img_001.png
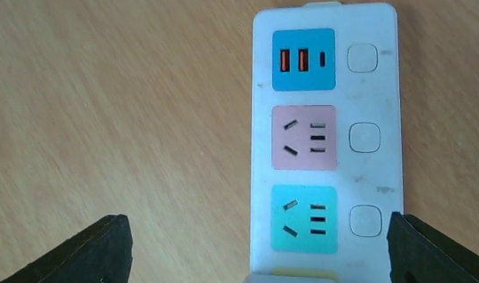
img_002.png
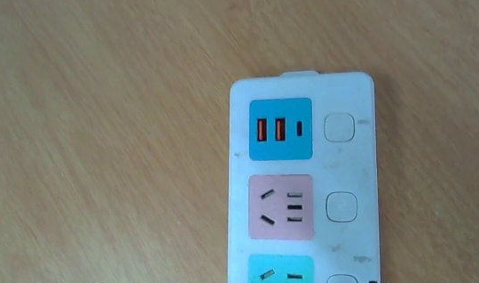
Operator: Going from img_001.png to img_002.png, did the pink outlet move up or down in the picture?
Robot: down
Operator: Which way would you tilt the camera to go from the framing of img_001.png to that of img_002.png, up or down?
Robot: up
